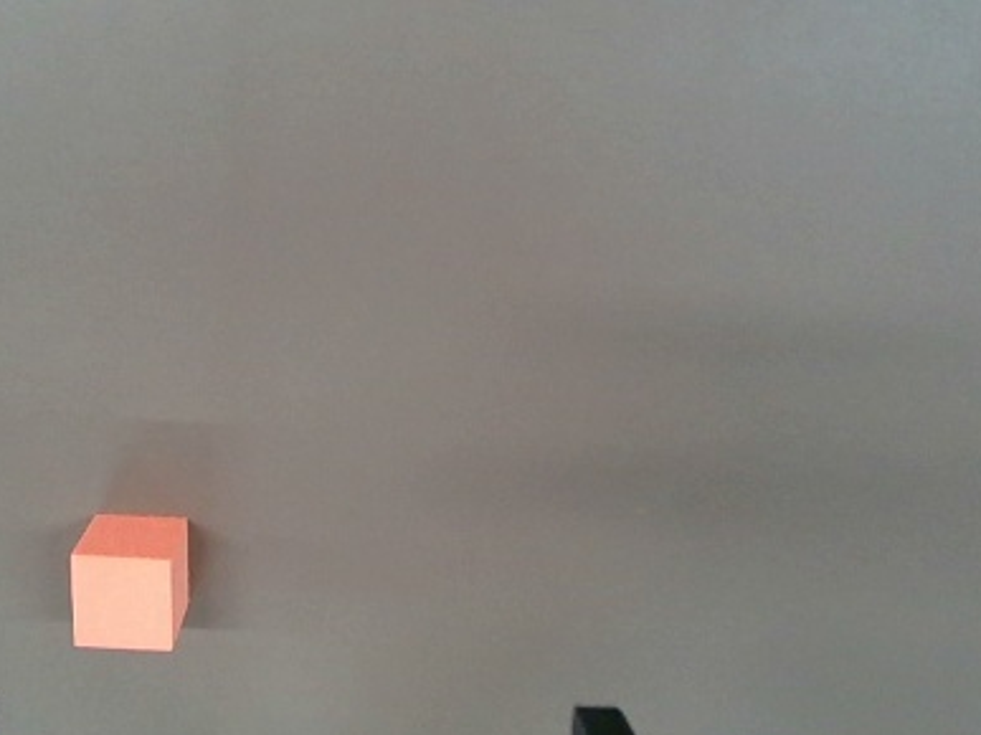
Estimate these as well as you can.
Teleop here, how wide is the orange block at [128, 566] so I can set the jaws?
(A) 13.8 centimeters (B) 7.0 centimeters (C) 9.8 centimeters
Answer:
(B) 7.0 centimeters
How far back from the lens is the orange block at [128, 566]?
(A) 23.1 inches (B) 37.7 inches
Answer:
(A) 23.1 inches
